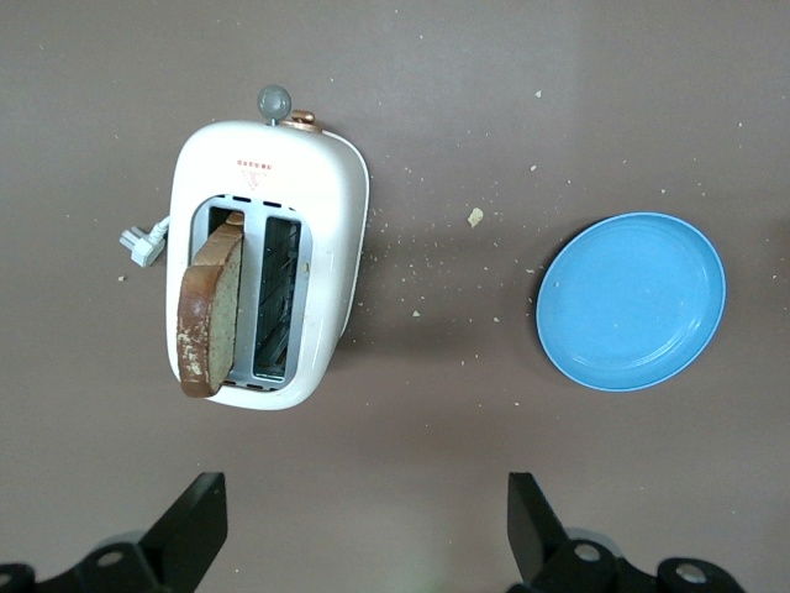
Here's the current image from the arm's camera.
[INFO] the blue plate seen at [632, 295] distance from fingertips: 44.7 centimeters
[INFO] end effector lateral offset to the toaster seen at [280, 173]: left: 7.1 centimeters
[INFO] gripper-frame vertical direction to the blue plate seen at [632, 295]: up
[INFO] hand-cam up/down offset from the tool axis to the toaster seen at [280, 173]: up: 13.6 centimeters
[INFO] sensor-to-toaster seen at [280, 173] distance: 32.9 centimeters
